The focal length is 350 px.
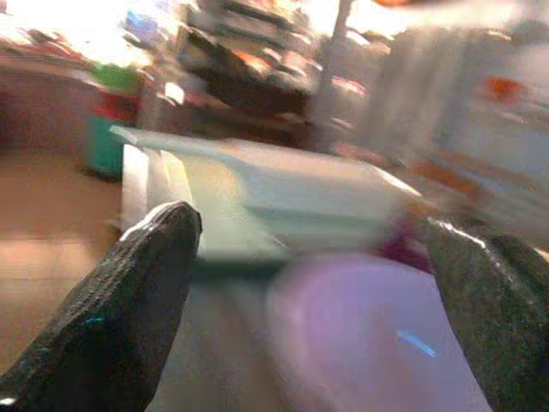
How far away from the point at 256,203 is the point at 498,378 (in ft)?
1.17

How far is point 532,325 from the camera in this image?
61 mm

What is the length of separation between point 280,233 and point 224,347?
0.18m

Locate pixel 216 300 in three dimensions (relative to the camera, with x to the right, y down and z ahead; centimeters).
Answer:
(-4.7, 8.0, 28.1)

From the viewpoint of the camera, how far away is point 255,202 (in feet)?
1.37

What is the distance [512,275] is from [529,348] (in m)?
0.01

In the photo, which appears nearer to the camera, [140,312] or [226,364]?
[140,312]

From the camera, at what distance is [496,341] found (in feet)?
0.23

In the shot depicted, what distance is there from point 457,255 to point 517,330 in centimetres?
2.2

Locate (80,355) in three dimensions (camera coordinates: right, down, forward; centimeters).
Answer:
(-3.1, 2.5, 5.6)

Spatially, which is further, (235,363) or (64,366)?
(235,363)

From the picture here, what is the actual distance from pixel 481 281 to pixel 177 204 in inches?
2.98

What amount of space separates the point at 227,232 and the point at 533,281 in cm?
32.5

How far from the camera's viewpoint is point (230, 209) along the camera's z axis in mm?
412

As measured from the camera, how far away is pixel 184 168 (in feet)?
1.38

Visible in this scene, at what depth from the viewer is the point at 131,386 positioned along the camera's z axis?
0.215 feet

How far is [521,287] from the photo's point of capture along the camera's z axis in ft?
0.21

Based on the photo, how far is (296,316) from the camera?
23.1 cm

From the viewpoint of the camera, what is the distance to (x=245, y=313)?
270mm

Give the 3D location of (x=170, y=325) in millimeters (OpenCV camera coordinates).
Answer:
(-24, 28, 80)
